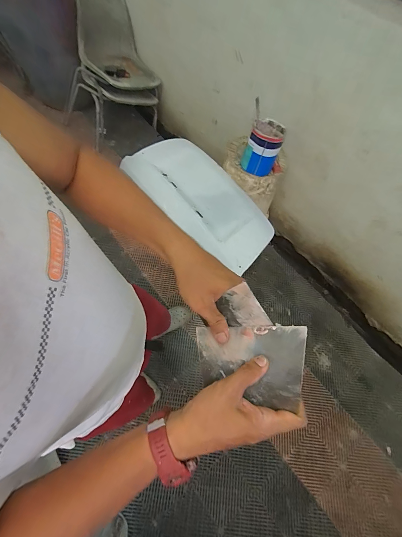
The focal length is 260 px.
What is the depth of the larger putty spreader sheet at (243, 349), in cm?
33.6
